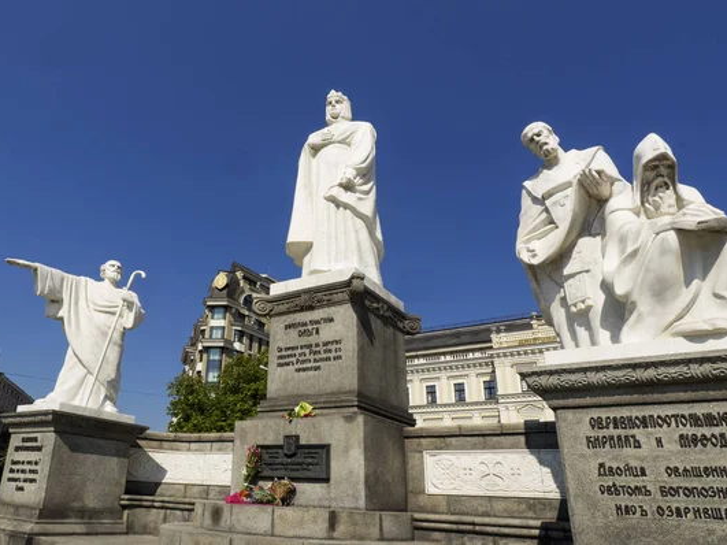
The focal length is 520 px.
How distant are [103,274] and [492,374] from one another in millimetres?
44240

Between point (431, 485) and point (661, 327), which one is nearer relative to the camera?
point (661, 327)

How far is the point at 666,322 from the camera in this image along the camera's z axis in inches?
165

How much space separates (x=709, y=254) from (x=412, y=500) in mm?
4764

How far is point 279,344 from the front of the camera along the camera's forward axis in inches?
306

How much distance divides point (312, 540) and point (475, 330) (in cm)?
5642

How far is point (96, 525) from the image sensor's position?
825cm

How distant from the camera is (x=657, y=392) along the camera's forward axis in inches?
157

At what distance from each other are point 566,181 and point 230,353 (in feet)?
186

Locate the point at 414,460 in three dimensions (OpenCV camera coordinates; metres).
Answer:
(0.70, 2.60, 7.14)

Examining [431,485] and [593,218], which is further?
[431,485]

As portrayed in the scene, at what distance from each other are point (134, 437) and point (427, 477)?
5.54 meters

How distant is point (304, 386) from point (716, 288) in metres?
5.07

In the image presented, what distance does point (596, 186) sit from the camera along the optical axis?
17.0ft

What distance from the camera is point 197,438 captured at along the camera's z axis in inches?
363

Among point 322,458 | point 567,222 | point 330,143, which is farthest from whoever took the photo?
point 330,143

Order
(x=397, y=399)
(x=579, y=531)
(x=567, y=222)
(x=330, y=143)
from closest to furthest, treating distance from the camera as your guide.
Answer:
(x=579, y=531), (x=567, y=222), (x=397, y=399), (x=330, y=143)

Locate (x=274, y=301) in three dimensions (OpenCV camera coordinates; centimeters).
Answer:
(-138, 46, 804)

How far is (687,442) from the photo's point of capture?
3786 millimetres

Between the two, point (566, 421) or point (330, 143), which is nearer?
point (566, 421)

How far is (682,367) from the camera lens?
3869 mm

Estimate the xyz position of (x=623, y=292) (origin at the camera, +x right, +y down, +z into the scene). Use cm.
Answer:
(225, 17, 448)

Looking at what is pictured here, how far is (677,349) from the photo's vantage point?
4.01m
